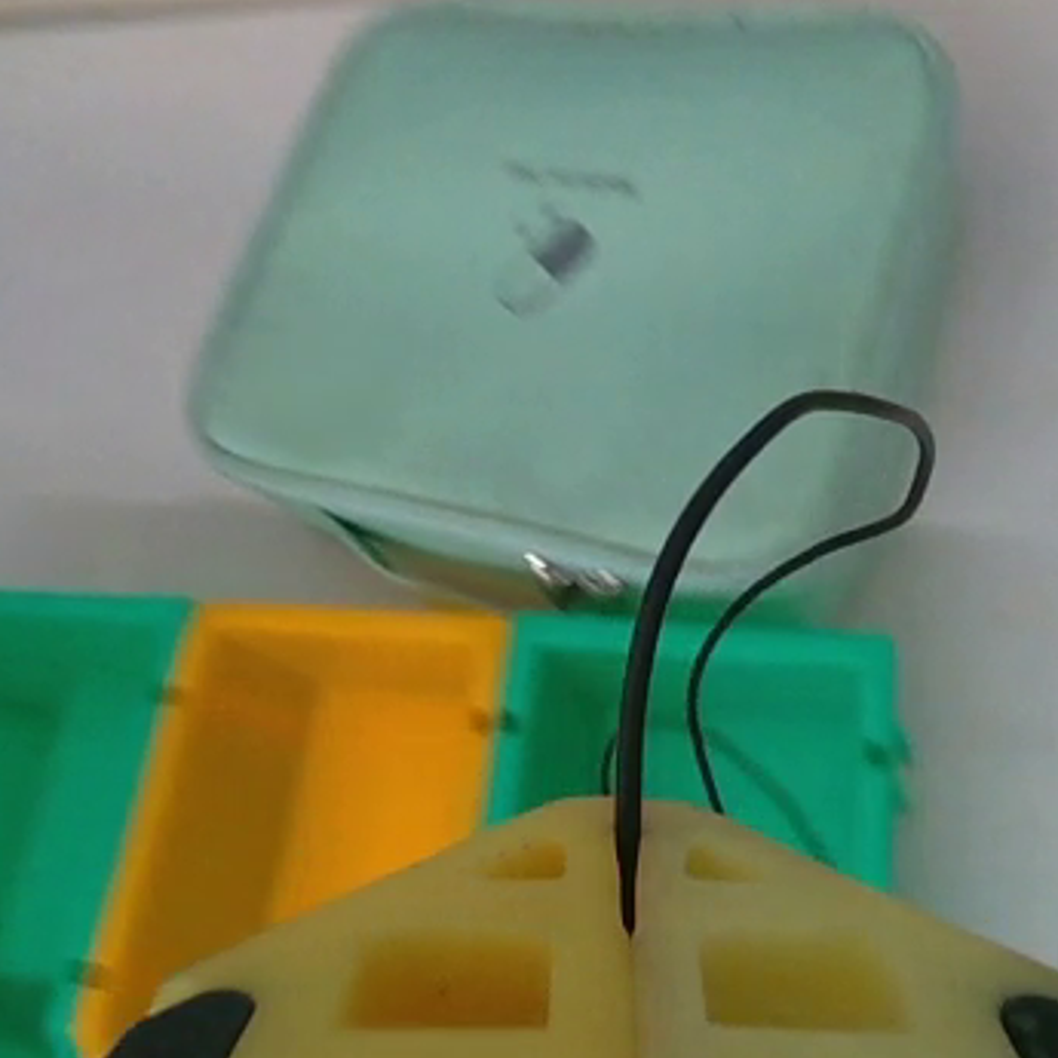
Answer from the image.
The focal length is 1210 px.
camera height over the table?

42.8 centimetres

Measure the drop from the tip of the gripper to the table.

33.2 centimetres

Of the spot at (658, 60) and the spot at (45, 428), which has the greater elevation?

The spot at (658, 60)

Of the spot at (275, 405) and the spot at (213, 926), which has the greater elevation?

The spot at (275, 405)

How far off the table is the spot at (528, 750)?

7.5 centimetres

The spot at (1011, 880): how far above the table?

0.0 centimetres

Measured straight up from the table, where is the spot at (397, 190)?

9.0 centimetres

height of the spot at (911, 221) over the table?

8.6 centimetres

